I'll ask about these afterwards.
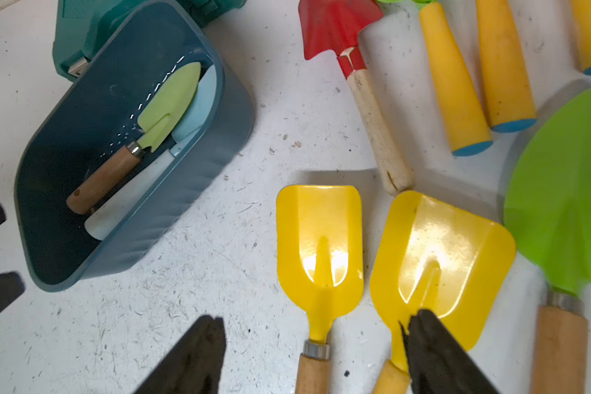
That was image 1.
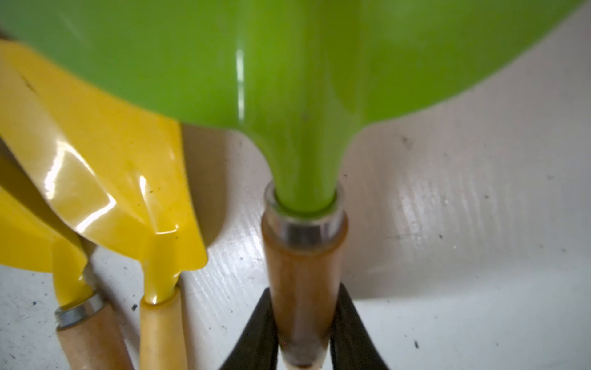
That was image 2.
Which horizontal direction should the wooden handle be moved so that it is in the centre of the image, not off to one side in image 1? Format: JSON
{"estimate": "left"}
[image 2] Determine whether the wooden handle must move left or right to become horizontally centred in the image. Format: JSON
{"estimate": "right"}
